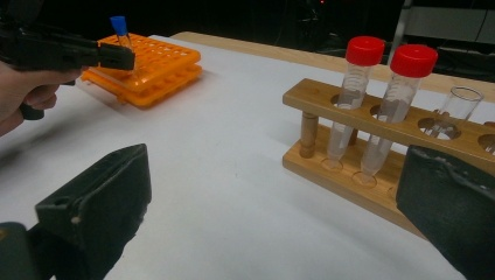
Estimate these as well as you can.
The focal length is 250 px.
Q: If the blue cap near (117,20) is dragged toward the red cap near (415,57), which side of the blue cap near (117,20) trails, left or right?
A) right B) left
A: B)
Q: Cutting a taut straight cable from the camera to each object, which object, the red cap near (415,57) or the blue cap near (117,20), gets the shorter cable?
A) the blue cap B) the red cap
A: B)
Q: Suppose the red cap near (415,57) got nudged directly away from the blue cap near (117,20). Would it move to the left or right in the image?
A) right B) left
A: A)
